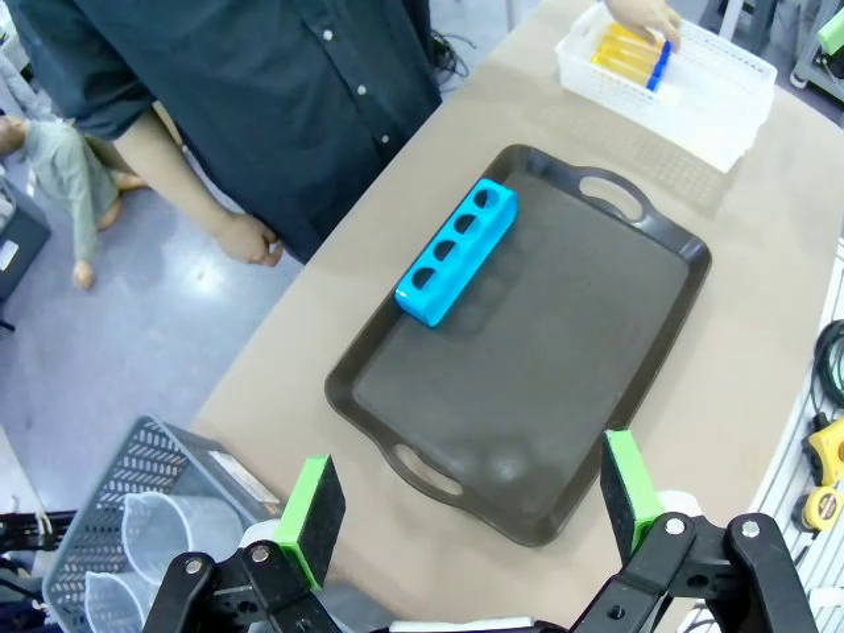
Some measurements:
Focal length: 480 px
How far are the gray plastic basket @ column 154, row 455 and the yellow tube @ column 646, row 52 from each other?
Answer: Looks like 0.859 meters.
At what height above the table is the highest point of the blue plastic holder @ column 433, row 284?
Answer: Its top is 0.062 meters up.
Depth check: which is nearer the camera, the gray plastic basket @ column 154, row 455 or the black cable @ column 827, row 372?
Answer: The gray plastic basket.
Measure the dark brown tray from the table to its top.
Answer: It stands 0.021 meters high.
